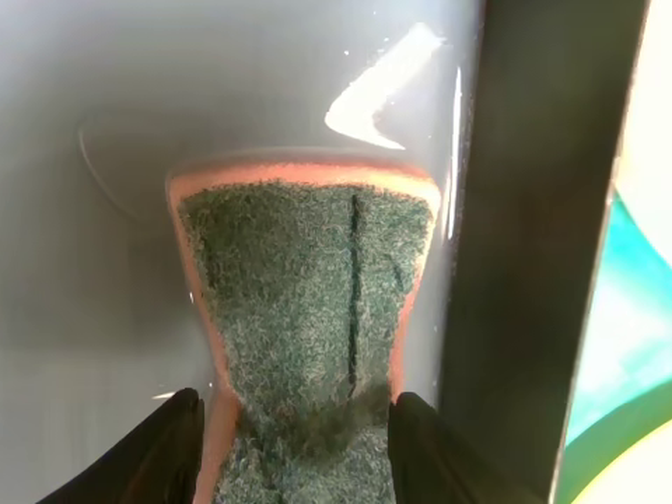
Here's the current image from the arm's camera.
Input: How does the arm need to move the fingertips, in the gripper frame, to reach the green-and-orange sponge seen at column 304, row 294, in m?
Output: To get to the green-and-orange sponge seen at column 304, row 294: 0.002 m right, 0.030 m up and 0.001 m back.
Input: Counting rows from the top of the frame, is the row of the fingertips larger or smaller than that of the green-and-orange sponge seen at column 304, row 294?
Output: The row number is larger for the fingertips.
